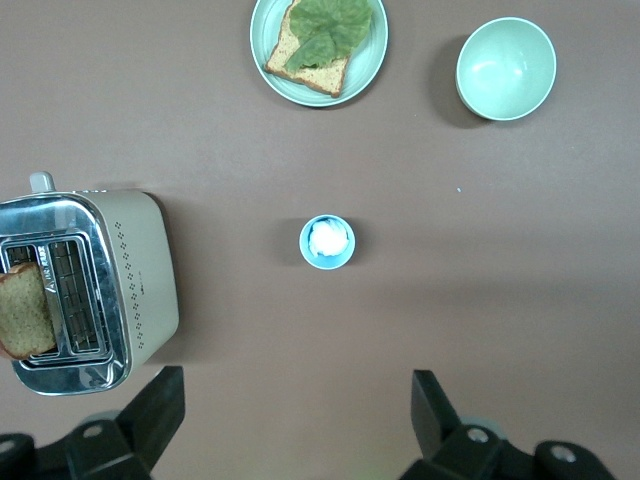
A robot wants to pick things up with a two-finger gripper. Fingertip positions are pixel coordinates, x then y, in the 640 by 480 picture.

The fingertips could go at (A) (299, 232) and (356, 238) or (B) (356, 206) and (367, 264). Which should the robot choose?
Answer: A

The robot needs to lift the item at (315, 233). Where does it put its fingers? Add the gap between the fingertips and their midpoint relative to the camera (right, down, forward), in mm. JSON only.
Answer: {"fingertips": [[298, 243], [356, 240]], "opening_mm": 90, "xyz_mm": [7, -4, 600]}

